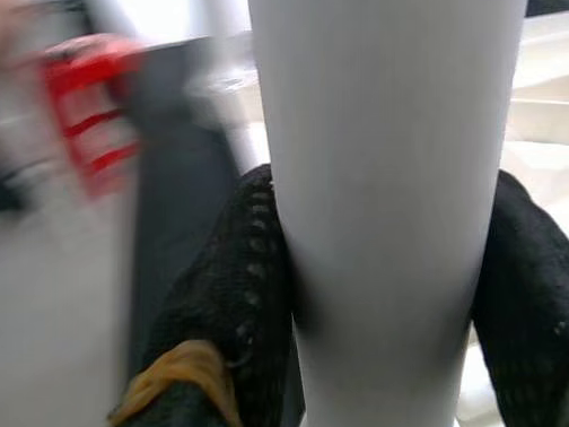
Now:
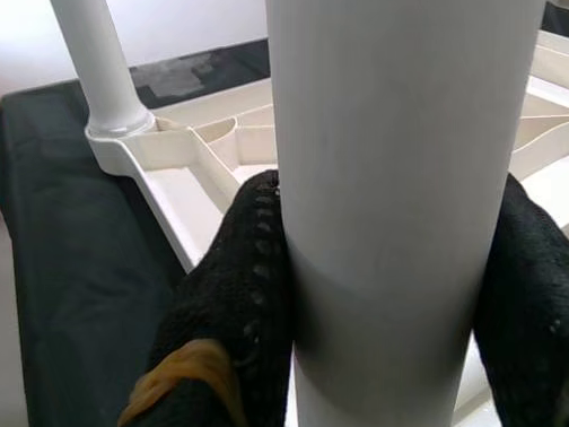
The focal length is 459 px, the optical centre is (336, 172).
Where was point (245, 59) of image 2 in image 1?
hidden
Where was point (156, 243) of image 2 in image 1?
hidden
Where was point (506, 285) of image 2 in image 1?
on the gripper
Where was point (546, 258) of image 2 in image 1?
on the gripper
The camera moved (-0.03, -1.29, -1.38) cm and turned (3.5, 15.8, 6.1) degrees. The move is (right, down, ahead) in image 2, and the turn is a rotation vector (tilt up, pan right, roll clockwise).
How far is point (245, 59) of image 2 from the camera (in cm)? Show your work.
Match in image 1: hidden, so can't triangulate
Estimated depth ≈ 60.0 cm
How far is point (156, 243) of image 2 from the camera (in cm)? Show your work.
Match in image 1: hidden, so can't triangulate
Estimated depth ≈ 29.9 cm
